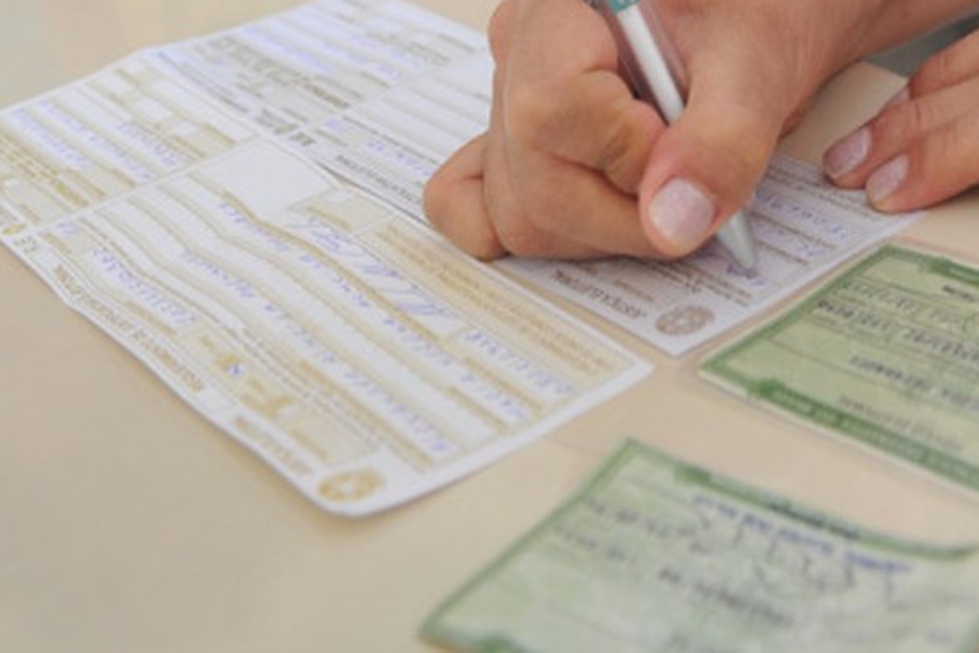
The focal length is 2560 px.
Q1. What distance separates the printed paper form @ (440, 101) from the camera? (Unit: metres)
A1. 0.669 meters

